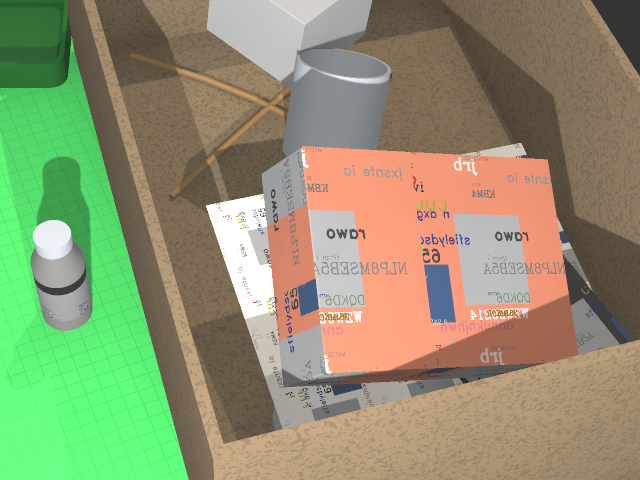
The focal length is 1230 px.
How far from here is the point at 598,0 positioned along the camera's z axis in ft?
5.638

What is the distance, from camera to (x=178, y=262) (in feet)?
3.603

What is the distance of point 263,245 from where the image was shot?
1004 millimetres

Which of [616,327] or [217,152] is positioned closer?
[616,327]

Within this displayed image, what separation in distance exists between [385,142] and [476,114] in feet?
0.332

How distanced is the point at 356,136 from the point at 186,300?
210mm

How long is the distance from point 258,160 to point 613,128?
345 millimetres

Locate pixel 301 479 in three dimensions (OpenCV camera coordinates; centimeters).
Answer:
(-1.2, 15.6, 80.0)

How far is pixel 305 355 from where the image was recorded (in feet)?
2.706

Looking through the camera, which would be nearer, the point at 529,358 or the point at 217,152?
the point at 529,358

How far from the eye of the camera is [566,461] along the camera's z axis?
91.2 cm

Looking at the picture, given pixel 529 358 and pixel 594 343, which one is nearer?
pixel 529 358

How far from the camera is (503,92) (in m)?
1.209

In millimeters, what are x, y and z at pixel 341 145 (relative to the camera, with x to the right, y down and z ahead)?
(18, -78, 1013)

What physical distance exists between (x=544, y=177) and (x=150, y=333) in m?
0.356

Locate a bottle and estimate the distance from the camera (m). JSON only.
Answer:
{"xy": [60, 277], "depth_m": 0.993}

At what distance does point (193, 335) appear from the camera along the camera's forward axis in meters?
1.052

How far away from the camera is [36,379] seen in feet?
3.354
